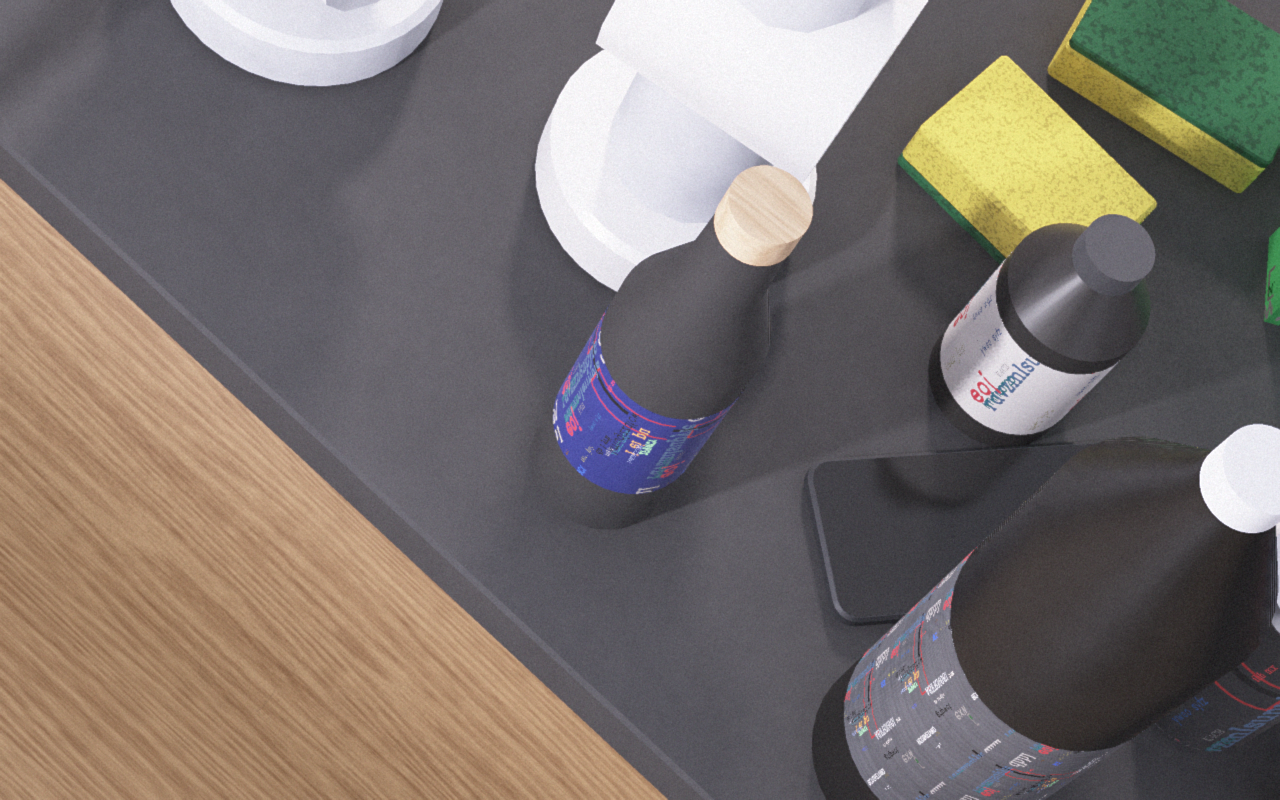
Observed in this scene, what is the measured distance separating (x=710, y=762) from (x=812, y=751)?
0.143 ft

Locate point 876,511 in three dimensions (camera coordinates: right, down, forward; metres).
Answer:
(0.099, 0.047, 1.148)

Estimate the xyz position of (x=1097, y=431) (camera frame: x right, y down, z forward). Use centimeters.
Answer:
(20.1, 1.4, 120.3)

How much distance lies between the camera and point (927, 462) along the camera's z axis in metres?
1.164

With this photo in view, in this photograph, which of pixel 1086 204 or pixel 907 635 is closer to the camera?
pixel 907 635

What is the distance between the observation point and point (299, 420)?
1106 mm

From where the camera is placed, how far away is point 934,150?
1206mm

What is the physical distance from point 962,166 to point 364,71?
0.264m

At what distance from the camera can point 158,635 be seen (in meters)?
1.687

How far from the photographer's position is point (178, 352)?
176.6 cm

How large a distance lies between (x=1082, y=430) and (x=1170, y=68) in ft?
0.593

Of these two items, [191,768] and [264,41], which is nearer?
[264,41]

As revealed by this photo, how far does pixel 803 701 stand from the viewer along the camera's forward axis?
43.83 inches

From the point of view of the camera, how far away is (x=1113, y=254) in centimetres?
108.2

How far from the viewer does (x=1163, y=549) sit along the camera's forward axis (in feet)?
2.844

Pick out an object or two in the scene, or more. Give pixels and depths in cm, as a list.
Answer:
- bottle (669,358): 98.9 cm

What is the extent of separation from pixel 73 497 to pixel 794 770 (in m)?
0.742

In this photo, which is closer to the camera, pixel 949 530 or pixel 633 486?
pixel 633 486
